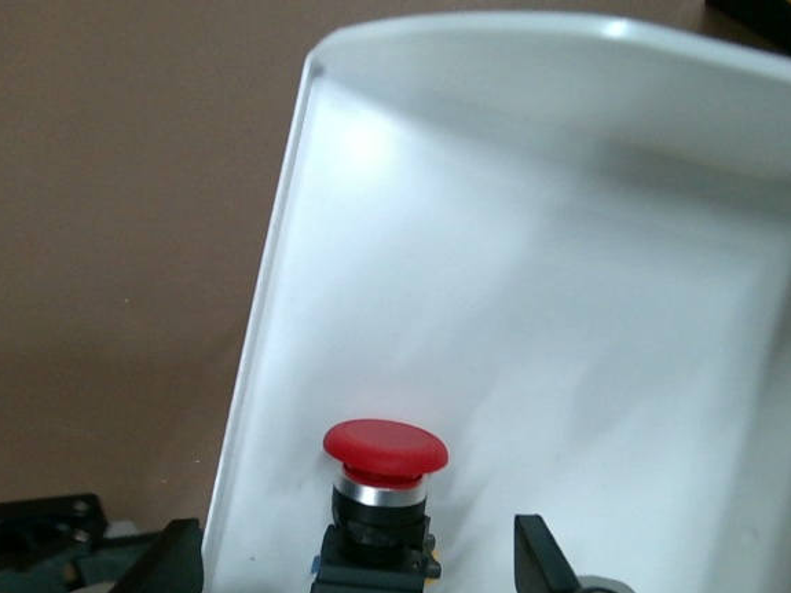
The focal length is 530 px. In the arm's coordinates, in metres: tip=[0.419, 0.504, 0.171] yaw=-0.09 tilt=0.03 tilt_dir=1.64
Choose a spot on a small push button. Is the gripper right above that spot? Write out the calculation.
Small push button: at (372, 530)
Going straight down, the gripper lands at: (357, 526)
Gap right in the image: about 0.005 m
Gap up in the image: about 0.004 m
Image right, in the arm's axes = (cos(yaw), sin(yaw)) = (cos(-0.09), sin(-0.09)) = (0.996, -0.090)
Image up, in the arm's axes = (-sin(yaw), cos(yaw)) = (0.090, 0.996)
Move = gap right * image right + gap up * image up = 0.005 * (0.996, -0.090) + 0.004 * (0.090, 0.996) = (0.005, 0.004) m
Goal = tip + move = (0.419, 0.504) + (0.005, 0.004) = (0.424, 0.508) m
Distance to move = sqrt(0.005^2 + 0.004^2) = 0.006 m
Lined up (within 0.02 m)? 0.006 < 0.02, so yes
